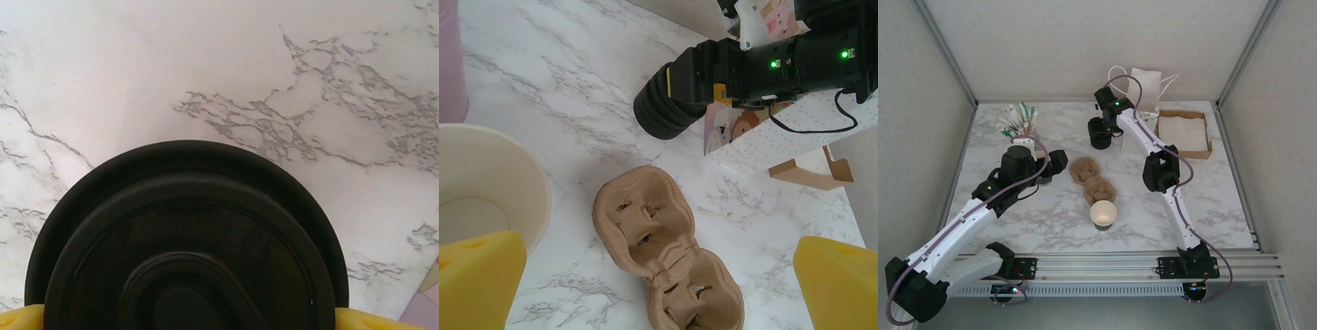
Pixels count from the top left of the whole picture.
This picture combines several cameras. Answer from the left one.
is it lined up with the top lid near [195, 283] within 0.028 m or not Yes
